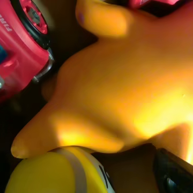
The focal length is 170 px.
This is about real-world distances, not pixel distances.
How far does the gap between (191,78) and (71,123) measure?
0.196 feet

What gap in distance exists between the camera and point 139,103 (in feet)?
0.28

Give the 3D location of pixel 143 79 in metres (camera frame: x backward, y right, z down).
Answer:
(-0.083, 0.022, -0.008)

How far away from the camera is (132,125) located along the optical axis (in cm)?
8.6

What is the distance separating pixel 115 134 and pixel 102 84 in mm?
26

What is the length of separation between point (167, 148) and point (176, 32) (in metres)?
0.06

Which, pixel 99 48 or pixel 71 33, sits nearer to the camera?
pixel 99 48

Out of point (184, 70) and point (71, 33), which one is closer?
point (184, 70)

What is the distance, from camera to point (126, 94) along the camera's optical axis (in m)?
0.08

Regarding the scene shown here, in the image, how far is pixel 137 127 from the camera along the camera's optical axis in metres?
0.09

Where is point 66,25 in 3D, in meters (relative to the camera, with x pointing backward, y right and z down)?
(-0.110, -0.019, -0.045)

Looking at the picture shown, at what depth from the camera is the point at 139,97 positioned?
8.3cm

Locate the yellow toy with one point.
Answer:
(62,174)

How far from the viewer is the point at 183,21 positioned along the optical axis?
0.269 ft

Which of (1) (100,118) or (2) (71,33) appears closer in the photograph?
(1) (100,118)

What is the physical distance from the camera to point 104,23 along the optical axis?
0.287 feet

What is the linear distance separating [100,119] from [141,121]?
0.02 m

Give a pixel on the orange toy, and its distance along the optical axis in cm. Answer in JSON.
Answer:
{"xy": [142, 86], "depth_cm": 8.3}

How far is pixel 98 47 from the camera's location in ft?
0.31
